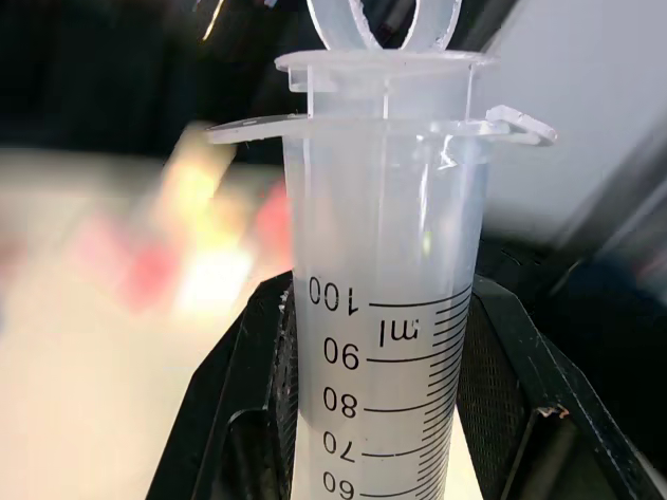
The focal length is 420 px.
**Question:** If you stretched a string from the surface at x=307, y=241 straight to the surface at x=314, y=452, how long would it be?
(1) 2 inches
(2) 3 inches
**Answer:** (1)

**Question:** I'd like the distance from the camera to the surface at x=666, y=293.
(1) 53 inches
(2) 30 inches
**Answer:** (2)

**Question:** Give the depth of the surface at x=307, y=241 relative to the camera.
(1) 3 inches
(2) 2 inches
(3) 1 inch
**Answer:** (1)

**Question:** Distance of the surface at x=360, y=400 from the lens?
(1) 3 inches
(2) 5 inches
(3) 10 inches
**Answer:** (1)

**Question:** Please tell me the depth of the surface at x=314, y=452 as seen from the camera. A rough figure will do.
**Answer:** 3 inches

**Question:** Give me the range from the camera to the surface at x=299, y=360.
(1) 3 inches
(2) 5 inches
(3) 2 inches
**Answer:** (1)

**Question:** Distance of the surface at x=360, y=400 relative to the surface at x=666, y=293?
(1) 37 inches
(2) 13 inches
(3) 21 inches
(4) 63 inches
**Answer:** (1)

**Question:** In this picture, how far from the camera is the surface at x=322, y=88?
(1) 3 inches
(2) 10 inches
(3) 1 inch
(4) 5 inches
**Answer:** (1)

